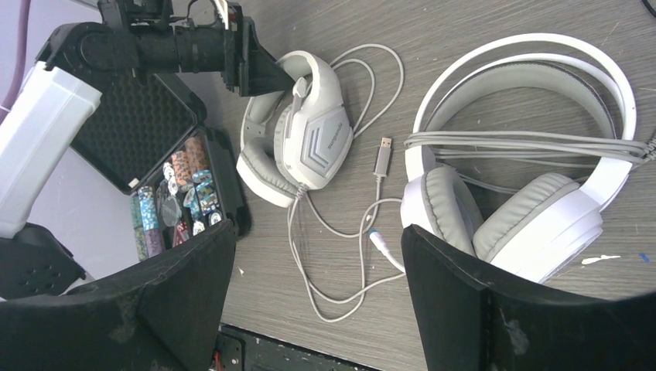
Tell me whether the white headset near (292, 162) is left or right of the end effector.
left
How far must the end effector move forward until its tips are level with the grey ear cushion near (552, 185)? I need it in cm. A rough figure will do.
8cm
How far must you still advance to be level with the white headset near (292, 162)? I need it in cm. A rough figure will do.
19cm
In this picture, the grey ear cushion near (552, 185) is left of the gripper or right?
right
